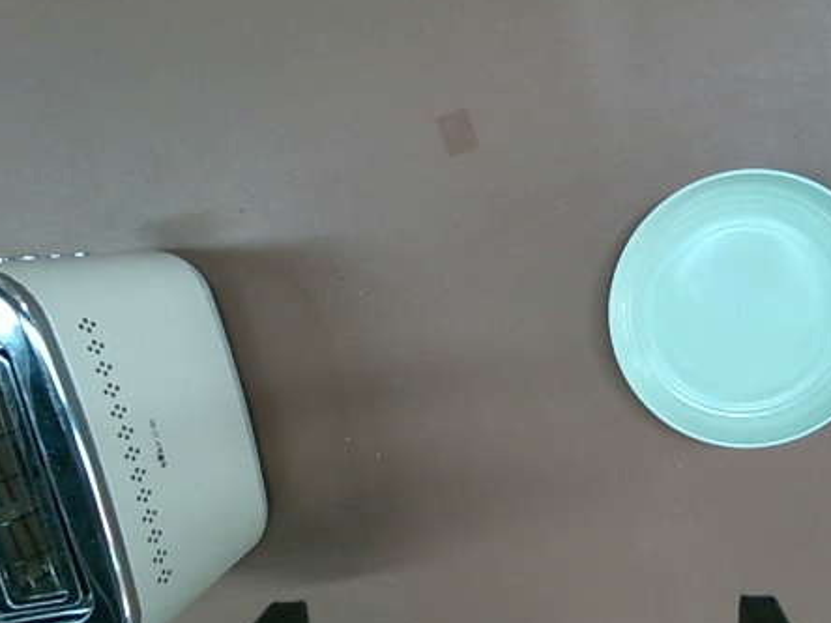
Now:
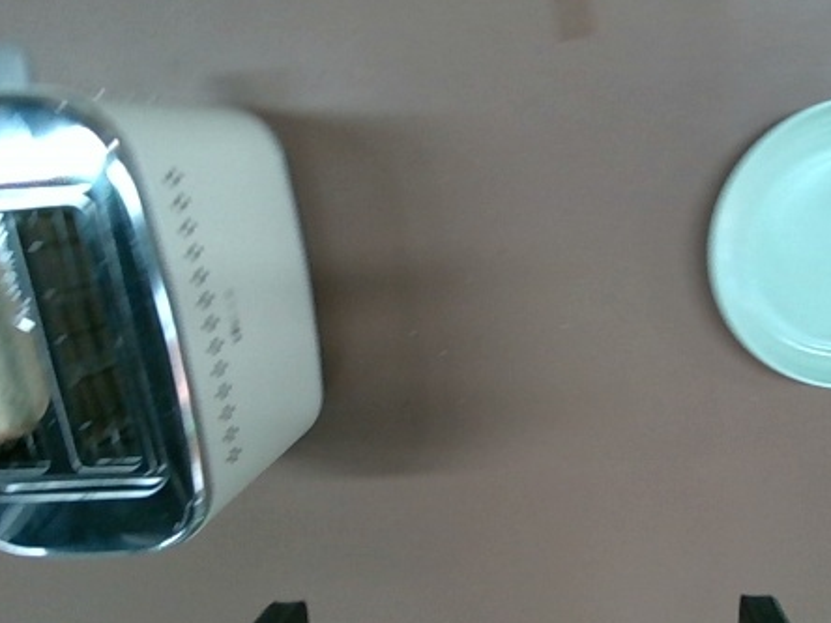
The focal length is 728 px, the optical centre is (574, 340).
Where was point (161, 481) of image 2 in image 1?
[89, 610]
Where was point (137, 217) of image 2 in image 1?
[49, 366]
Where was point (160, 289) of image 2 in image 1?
[74, 428]
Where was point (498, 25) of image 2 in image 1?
[392, 150]
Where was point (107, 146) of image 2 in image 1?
[17, 307]
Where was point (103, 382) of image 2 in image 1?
[36, 521]
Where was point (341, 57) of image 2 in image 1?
[255, 195]
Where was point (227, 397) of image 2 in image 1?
[153, 522]
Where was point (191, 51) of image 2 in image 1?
[122, 205]
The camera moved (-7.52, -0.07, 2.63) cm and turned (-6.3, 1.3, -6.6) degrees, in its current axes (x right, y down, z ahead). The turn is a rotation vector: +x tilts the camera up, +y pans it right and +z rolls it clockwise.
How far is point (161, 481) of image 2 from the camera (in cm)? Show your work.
In image 1: (89, 610)
Lens distortion: small
With the camera's turn undone = (89, 610) rotated by (6.3, -1.3, 6.6) degrees = (57, 469)
Parallax in x = 57 - 161 = -104 px
Pixels from centre = 57 - 574 = -517 px
Depth = (focal length * move right - pixels from centre * move ahead) / parallax = (728 * (-7.52) - (-517) * 2.63) / (-104) = (-5474.56 - (-1359.71)) / (-104) = -4114.85 / (-104) = 39.6 cm
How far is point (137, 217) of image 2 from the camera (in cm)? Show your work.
In image 1: (49, 366)
Lens distortion: small
With the camera's turn undone = (49, 366) rotated by (6.3, -1.3, 6.6) degrees = (25, 223)
Parallax in x = 25 - 137 = -112 px
Pixels from centre = 25 - 574 = -549 px
Depth = (focal length * move right - pixels from centre * move ahead) / parallax = (728 * (-7.52) - (-549) * 2.63) / (-112) = (-5474.56 - (-1443.87)) / (-112) = -4030.69 / (-112) = 36.0 cm
